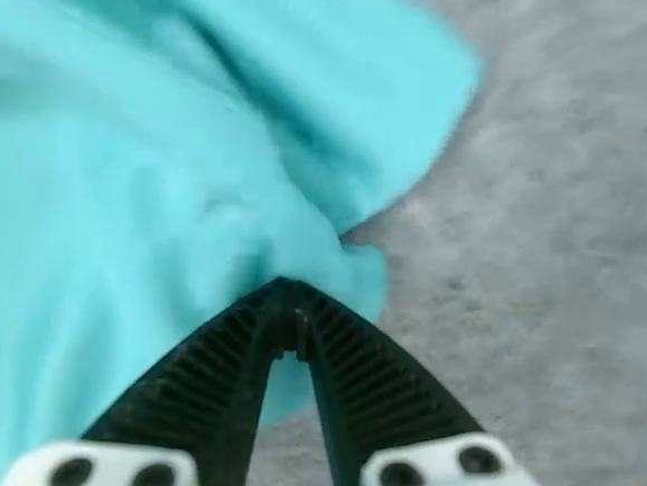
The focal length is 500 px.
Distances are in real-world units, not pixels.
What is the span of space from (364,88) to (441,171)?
1.20 inches

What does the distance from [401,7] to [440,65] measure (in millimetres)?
16

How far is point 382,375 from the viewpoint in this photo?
3.89 inches

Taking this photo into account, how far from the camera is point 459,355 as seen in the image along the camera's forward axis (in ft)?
0.502

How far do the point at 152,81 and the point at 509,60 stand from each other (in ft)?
0.277

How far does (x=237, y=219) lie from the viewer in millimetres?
130

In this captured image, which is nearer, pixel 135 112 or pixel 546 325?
pixel 135 112

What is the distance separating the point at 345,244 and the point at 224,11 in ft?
0.209

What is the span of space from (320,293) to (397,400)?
1.59 inches

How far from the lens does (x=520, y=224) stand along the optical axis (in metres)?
0.137

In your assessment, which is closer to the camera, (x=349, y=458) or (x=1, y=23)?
(x=349, y=458)

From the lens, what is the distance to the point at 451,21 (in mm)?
116

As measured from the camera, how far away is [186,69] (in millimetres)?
119

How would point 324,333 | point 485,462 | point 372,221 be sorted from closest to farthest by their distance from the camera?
1. point 485,462
2. point 324,333
3. point 372,221

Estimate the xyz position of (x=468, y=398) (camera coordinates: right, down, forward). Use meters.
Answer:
(0.045, 0.049, 0.160)

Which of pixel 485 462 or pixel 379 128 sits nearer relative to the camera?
pixel 485 462

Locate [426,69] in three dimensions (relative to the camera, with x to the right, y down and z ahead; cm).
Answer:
(2.4, -4.0, 11.6)

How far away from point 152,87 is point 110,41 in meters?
0.013

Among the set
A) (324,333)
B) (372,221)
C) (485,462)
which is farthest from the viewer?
(372,221)

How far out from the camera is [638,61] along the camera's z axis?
4.74 inches

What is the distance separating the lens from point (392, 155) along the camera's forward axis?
0.123 meters

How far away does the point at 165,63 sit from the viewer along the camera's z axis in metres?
0.117

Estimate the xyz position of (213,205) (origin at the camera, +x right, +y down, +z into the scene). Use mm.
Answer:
(-28, -10, 130)
